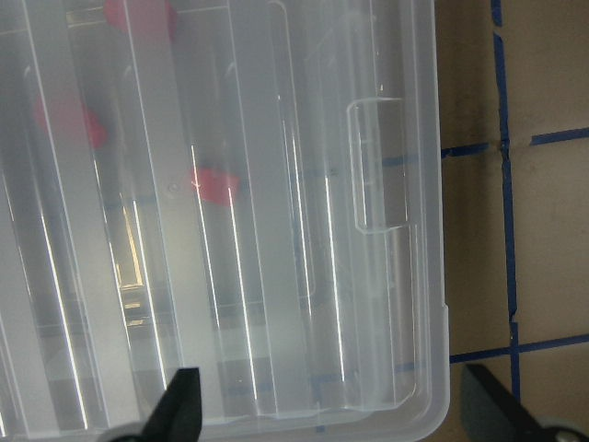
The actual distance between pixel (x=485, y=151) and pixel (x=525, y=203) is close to 75 mm.
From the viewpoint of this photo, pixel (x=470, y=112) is 445 mm away.
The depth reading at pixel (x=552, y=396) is 509 mm.
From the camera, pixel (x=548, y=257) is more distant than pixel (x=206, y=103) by 117 mm.
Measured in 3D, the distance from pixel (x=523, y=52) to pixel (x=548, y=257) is 223 mm.
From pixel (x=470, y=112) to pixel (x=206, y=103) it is 272 mm.
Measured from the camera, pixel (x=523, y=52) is 436 mm away.
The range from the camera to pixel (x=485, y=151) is 453 mm.
